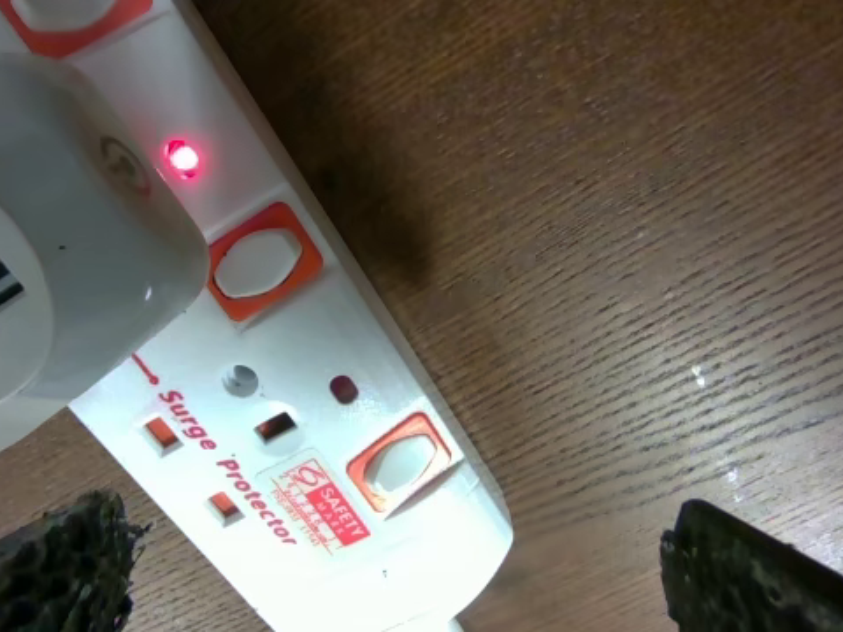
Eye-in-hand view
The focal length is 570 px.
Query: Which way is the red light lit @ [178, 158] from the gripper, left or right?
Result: Left
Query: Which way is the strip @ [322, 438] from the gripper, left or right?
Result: Left
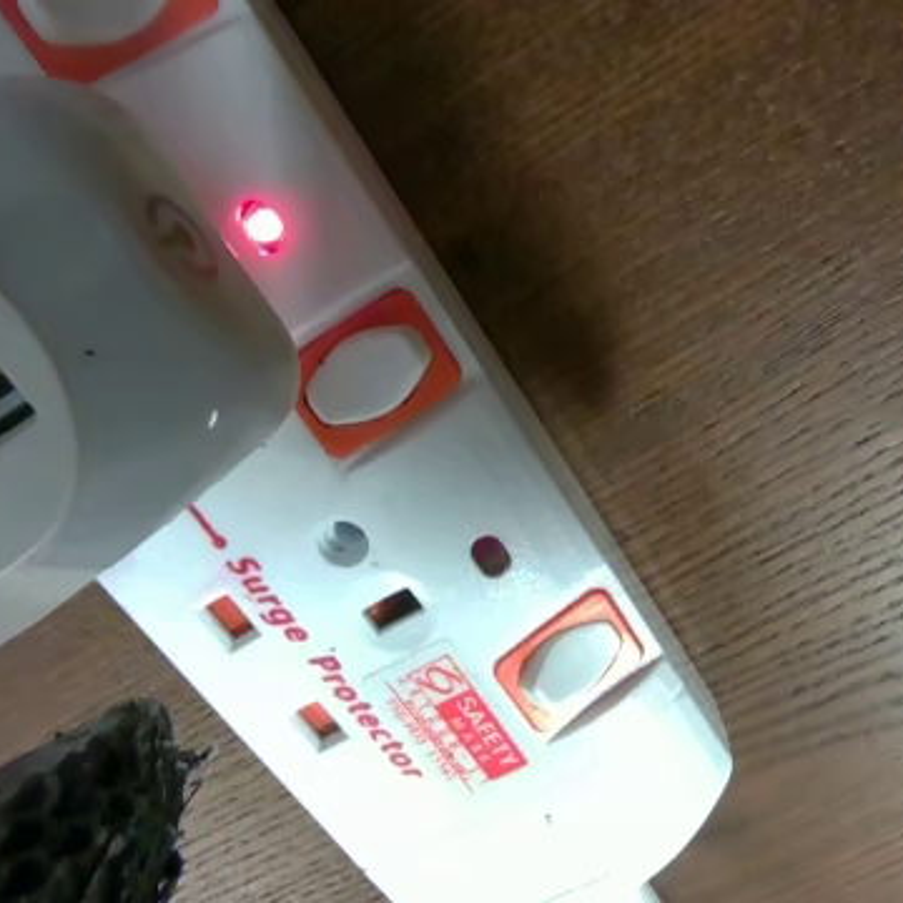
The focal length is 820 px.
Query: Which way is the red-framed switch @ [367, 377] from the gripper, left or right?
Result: Left
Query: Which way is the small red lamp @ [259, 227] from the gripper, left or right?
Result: Left
